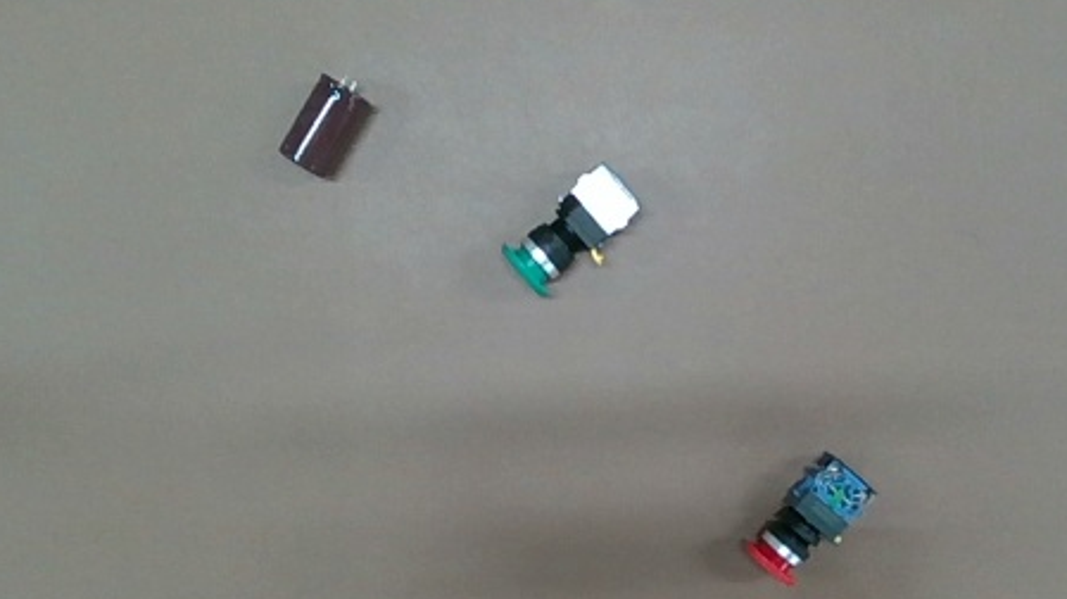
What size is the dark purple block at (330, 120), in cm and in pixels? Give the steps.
Physical span ≈ 5.4 cm
Edge pixels: (302, 167), (352, 84)
Apparent span = √((352 − 302)² + (167 − 84)²) = 97 px
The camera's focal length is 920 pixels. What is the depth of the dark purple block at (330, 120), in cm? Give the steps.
Depth = focal length × physical span / apparent span = 920 × 5.4 / 97 = 51.2 cm
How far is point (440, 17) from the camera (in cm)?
52.5
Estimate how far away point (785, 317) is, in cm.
55.0
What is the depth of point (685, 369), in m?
0.56
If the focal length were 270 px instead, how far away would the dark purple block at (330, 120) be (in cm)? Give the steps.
Depth = focal length × physical span / apparent span = 270 × 5.4 / 97 = 15.0 cm
